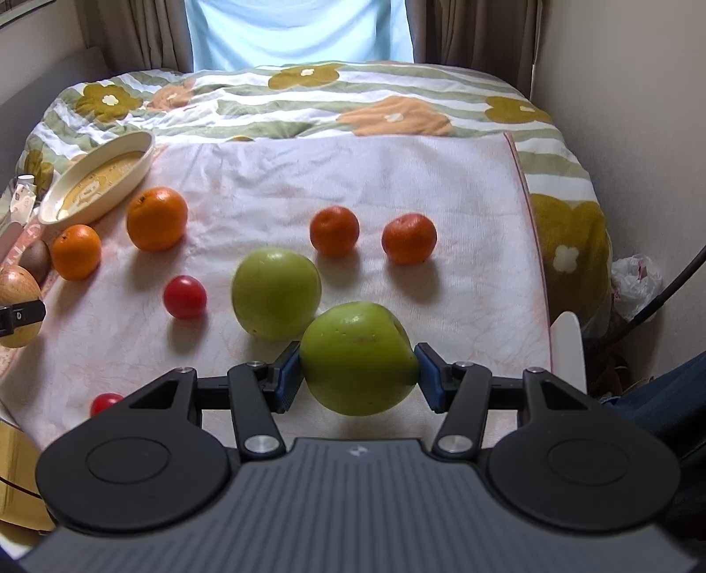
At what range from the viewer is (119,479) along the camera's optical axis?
0.122ft

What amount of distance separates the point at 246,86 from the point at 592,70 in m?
1.138

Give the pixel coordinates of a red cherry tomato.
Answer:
[184, 296]

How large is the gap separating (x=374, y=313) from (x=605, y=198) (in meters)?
0.921

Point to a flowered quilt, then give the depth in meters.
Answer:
[308, 102], 0.861 meters

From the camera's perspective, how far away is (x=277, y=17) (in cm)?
118.3

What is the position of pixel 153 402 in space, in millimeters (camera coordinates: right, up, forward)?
(-55, -36, 72)

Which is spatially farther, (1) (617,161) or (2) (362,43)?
(2) (362,43)

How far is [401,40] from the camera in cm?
126.1

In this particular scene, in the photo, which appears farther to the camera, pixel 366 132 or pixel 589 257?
pixel 366 132

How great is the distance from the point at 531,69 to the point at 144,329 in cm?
149.9

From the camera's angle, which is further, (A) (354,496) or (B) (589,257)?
(B) (589,257)

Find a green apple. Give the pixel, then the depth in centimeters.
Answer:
(358, 358), 11.4 centimeters

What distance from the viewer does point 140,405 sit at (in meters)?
0.067

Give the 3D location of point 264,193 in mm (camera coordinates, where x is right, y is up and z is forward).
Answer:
(-86, 73, 296)

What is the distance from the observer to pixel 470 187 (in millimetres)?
283

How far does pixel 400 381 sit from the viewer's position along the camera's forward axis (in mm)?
117

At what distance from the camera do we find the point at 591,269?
0.463 meters

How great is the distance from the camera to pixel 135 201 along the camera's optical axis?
0.759 ft

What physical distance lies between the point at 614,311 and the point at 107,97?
183.3 cm
